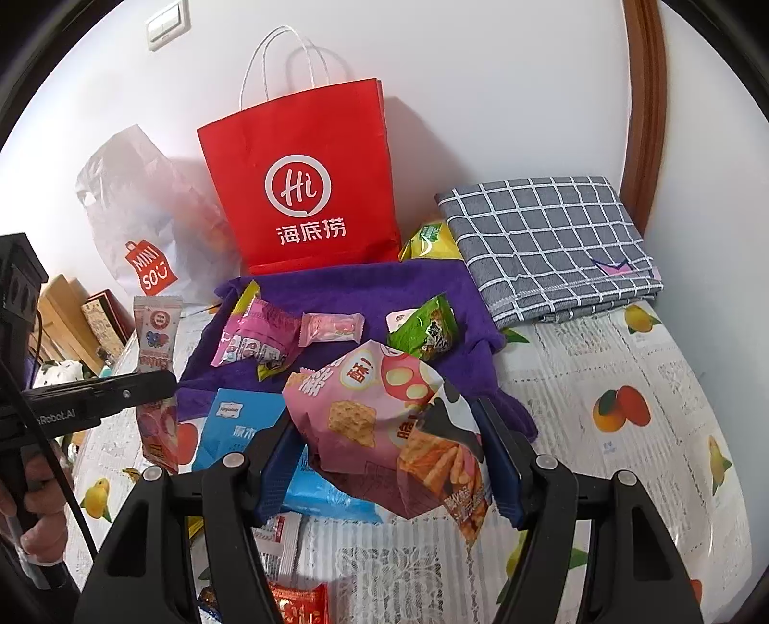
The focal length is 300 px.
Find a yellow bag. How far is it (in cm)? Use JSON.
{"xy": [430, 240], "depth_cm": 39.1}
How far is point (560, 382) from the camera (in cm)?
26.5
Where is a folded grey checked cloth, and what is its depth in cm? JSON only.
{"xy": [553, 240], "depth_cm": 36.7}
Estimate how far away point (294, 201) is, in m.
0.328
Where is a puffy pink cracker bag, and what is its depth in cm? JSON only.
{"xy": [385, 413], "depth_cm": 8.4}
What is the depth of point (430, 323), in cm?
26.7
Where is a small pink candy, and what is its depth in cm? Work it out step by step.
Pixel: (332, 328)
Opposite edges: (300, 330), (363, 330)
Apparent size = 363 - 300 = 63 px
True size ≈ 7.4 cm
Depth = focal length · true size / apparent size = 300 · 7.4 / 63 = 35.2 cm
